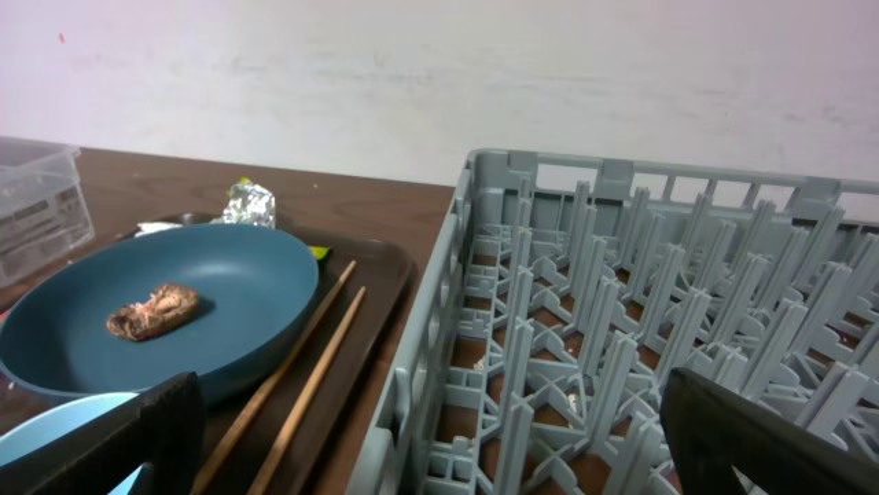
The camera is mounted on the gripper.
[request] right shift needed to reach the silver foil near 249,208?
[reply] no
[request] if the hand moves 60 cm straight ahead, does it still fall short of the silver foil near 249,208
[reply] no
